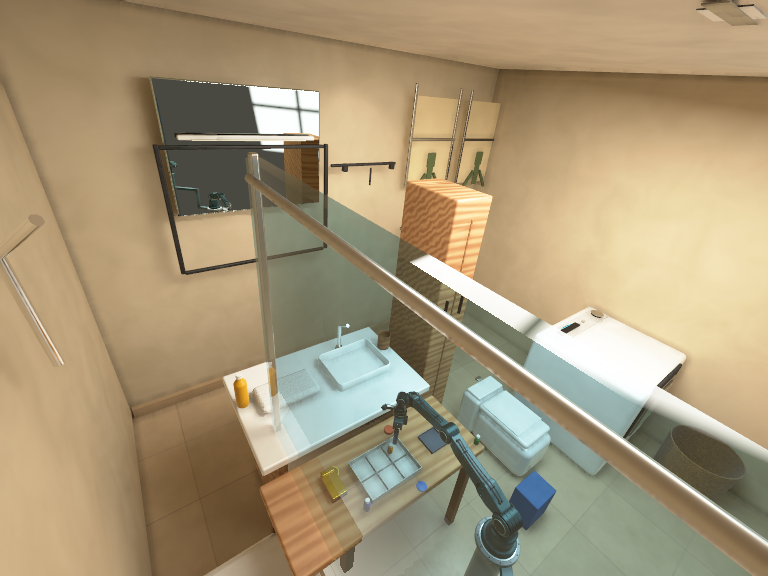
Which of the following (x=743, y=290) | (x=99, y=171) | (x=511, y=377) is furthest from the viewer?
(x=743, y=290)

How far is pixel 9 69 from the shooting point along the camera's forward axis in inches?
65.41

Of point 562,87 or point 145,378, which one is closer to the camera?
point 145,378

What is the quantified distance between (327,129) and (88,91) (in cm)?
142.1

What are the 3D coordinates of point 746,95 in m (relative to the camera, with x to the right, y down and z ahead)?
(2.238, -1.188, 2.154)

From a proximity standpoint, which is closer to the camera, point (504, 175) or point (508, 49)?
point (508, 49)

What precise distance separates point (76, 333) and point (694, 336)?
3.993 metres

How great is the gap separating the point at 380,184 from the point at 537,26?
195.6 centimetres

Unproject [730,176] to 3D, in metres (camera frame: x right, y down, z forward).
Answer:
(2.274, -0.732, 2.290)

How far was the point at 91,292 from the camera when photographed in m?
2.269

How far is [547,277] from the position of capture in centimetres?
350.0

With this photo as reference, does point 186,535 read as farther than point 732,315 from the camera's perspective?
No

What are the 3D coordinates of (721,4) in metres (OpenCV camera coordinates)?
(0.842, -0.707, 0.870)

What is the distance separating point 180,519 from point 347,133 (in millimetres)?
2924

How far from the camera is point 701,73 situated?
87.75 inches

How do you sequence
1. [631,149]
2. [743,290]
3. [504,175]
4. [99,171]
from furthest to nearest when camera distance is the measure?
[504,175]
[631,149]
[743,290]
[99,171]

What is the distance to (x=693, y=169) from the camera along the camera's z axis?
95.64 inches

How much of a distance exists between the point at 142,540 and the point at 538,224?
382.2 cm

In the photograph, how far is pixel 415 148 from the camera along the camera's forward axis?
3119 mm

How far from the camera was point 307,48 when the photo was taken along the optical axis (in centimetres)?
235.9

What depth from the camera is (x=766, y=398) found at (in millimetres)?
2392

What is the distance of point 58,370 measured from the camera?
1.319m

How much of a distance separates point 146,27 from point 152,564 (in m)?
2.954
